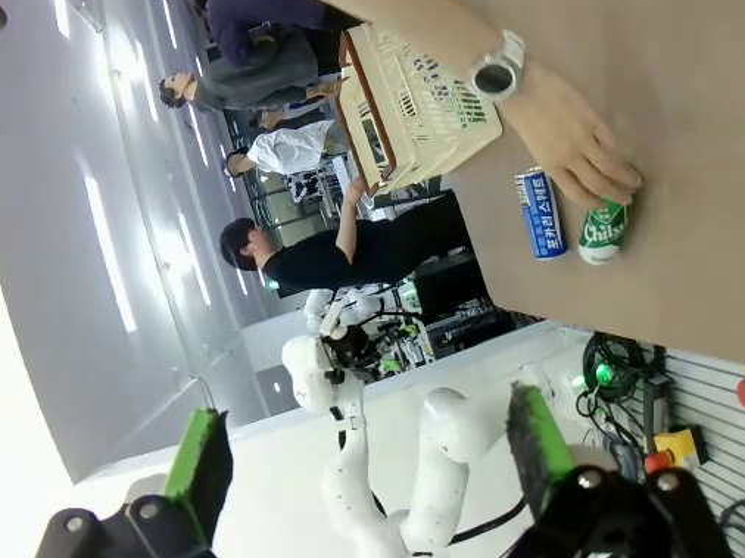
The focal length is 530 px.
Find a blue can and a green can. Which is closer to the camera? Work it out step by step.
Blue can: at (535, 190), depth: about 75.5 cm
Green can: at (604, 224), depth: about 58.5 cm
Depths: 58.5 < 75.5
Closer: green can
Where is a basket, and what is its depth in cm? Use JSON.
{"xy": [414, 119], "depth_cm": 84.6}
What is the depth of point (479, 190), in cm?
109.7
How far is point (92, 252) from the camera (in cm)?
287.0
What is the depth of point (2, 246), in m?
1.93
